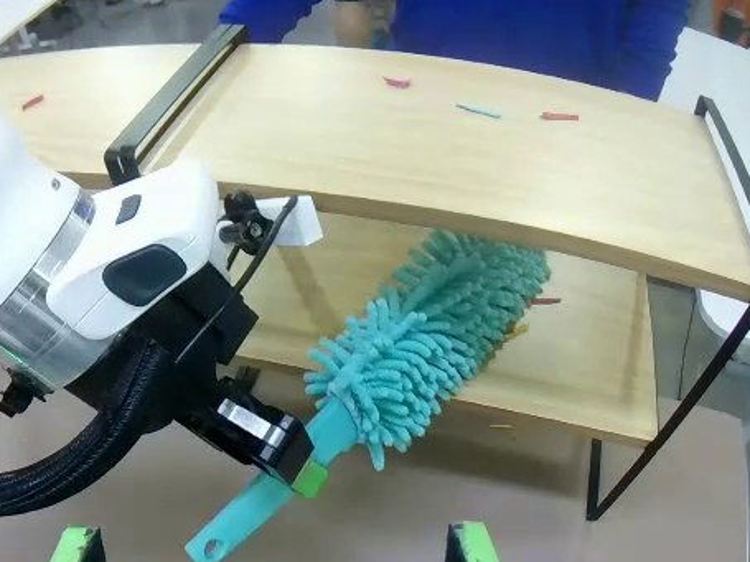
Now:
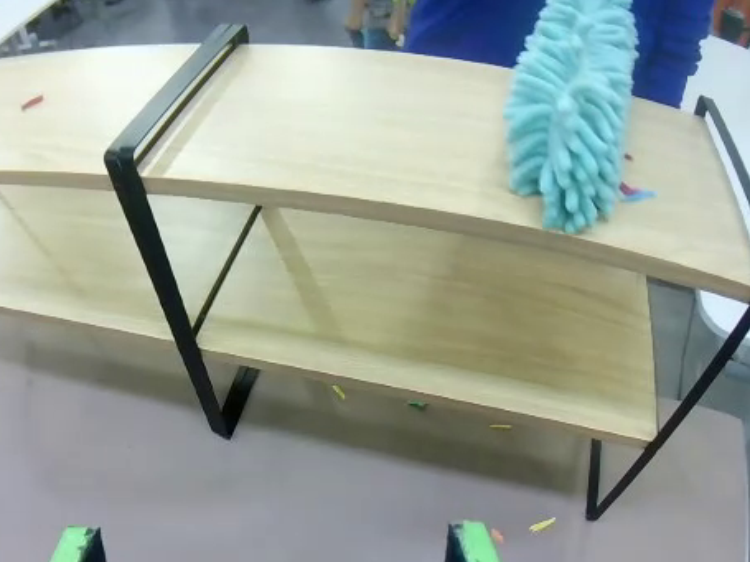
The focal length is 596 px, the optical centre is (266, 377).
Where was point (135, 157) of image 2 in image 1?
[136, 156]
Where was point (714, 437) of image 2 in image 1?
[714, 437]
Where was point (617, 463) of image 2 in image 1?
[617, 464]
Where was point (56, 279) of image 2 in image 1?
hidden
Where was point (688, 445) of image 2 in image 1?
[688, 445]
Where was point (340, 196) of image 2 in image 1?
[341, 196]
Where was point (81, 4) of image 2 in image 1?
[81, 4]
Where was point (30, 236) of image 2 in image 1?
hidden
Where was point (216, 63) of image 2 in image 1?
[217, 63]
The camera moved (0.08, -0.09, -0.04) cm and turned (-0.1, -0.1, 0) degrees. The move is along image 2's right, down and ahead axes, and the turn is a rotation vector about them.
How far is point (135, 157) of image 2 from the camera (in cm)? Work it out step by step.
Same point in image 1: (136, 156)
Lens distortion: too large to triangulate
Depth ≈ 35.6 cm
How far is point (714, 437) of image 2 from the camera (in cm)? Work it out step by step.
Same point in image 1: (714, 437)
Lens distortion: too large to triangulate
Depth ≈ 54.7 cm
